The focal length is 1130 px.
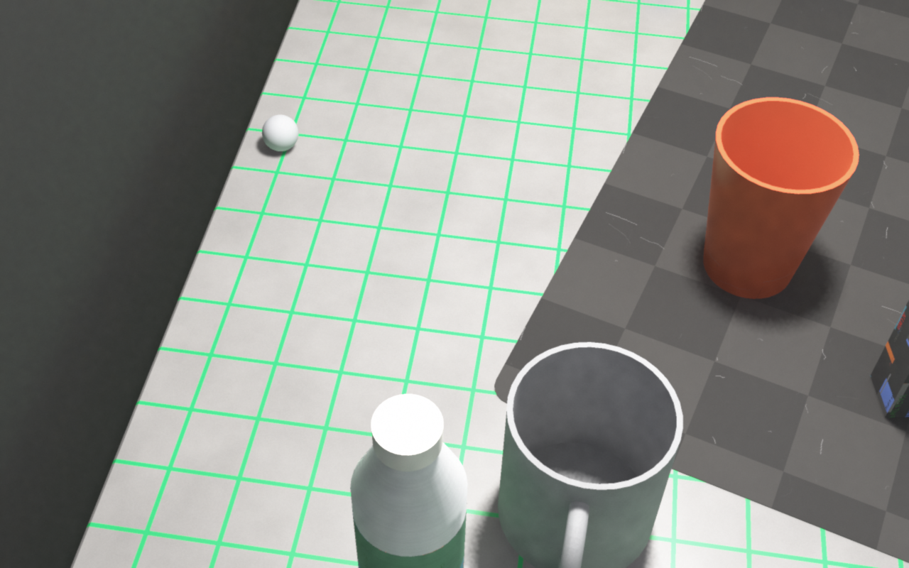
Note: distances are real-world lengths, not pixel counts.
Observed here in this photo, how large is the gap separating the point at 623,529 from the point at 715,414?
135 mm

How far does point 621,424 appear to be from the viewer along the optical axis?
62.7 cm

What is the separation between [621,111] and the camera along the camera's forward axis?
851mm

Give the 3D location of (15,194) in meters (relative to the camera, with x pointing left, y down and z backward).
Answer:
(0.236, -0.048, -0.608)

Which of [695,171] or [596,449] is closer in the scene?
[596,449]

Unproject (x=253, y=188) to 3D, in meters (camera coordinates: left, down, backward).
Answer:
(0.141, -0.067, -0.792)

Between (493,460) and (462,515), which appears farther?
(493,460)

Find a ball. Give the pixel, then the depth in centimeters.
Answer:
(280, 133), 79.7 centimeters

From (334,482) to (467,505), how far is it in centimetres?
7.7

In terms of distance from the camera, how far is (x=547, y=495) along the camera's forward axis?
0.550 metres

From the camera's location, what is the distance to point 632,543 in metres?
0.589

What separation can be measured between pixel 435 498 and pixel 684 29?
56.0 centimetres

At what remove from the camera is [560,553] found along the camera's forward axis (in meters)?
0.586

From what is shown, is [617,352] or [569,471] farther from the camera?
[569,471]

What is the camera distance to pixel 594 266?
74.9cm

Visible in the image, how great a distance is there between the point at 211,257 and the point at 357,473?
29.2 centimetres

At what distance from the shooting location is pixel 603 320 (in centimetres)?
72.0

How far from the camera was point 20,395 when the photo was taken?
64.3 centimetres
